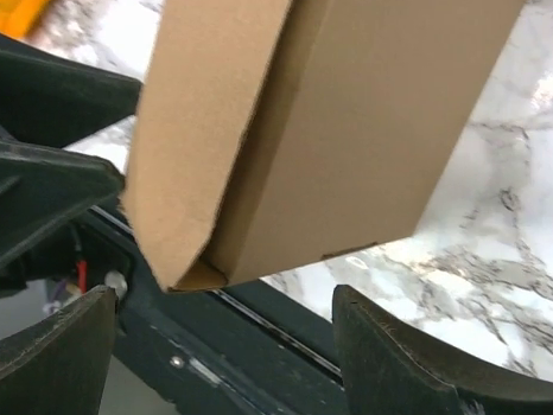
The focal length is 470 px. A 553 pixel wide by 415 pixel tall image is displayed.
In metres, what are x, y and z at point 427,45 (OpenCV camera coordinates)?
(0.056, -0.060, 0.182)

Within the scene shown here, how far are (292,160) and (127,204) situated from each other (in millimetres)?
61

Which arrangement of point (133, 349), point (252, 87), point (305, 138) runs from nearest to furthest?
point (252, 87), point (305, 138), point (133, 349)

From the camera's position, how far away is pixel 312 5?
4.86 inches

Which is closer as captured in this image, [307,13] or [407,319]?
[307,13]

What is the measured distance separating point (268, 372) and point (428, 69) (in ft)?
0.857

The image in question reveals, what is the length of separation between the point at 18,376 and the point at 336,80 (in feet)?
0.371

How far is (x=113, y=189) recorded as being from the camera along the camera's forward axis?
0.542 feet

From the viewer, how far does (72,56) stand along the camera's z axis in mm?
482

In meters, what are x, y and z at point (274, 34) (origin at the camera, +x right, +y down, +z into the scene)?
(-0.001, -0.042, 0.118)

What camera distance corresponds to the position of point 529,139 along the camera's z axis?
262mm

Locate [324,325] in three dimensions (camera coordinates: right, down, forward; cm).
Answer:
(3.5, 8.6, 33.8)

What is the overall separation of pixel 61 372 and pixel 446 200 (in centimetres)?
24.3

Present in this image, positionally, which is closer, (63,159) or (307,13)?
(307,13)

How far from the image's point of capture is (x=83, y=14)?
46.9 cm

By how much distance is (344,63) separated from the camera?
14.1 cm

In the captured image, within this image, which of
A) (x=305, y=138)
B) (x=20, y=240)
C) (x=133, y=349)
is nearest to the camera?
(x=305, y=138)

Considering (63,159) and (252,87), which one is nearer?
(252,87)

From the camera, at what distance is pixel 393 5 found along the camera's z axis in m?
0.149

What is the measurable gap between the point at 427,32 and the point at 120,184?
0.408ft

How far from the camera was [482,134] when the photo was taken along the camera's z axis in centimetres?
27.4

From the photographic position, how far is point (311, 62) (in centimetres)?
12.8

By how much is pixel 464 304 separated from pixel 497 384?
227 millimetres
